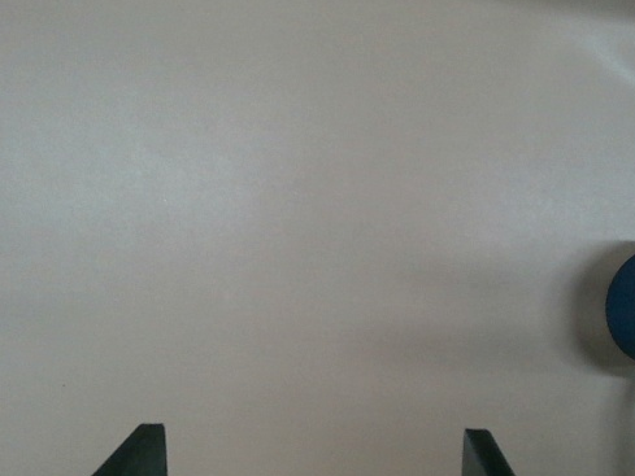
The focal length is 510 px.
- the surface at column 479, row 257 camera distance: 61.5 centimeters
- range to the surface at column 425, row 222: 61.4 centimeters
- the surface at column 461, row 52 depth value: 60.9 centimeters
- direct distance the surface at column 425, row 222–the surface at column 547, row 393: 27.3 centimeters
- the surface at column 560, row 298 depth: 61.6 centimeters
- the surface at column 547, row 393 camera depth: 61.9 centimeters
